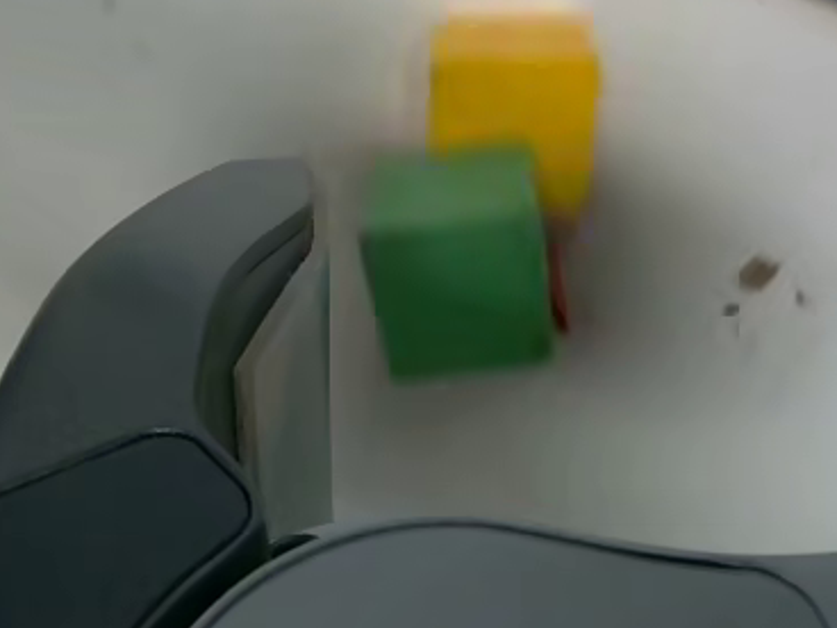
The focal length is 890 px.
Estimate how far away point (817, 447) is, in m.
0.301
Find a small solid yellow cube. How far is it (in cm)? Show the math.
Location: (512, 89)
Edges: (428, 112), (594, 118)
Apparent span = sqrt((594 - 428)**2 + (118 - 112)**2) = 166 px
True span ~ 4.3 cm
Distance from the camera = focal length * true span / apparent span = 890 * 4.3 / 166 = 23.1 cm
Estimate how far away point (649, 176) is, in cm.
26.1
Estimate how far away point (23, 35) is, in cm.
26.3
